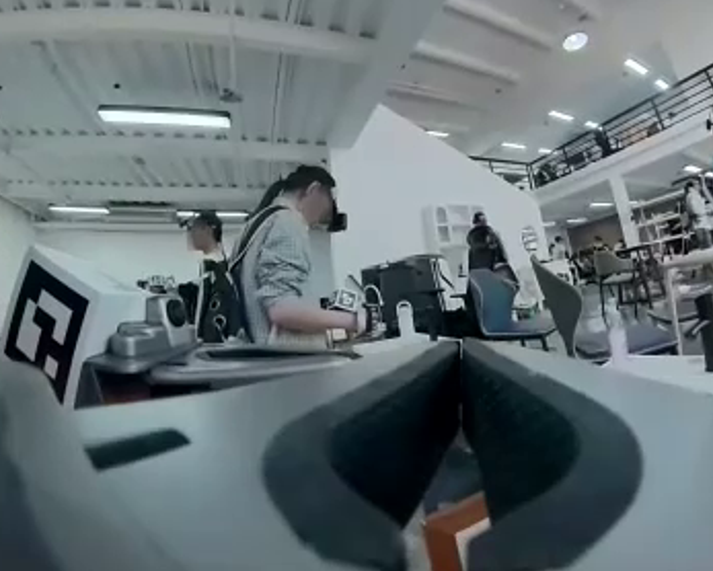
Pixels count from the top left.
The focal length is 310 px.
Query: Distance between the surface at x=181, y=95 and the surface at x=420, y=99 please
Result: Around 6.40 m.
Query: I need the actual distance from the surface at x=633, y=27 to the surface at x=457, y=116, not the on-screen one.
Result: Around 4.98 m.
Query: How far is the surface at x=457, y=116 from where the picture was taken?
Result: Around 7.20 m.
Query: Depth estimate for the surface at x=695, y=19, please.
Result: Around 1.85 m.
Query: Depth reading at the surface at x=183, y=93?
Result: Around 2.44 m.
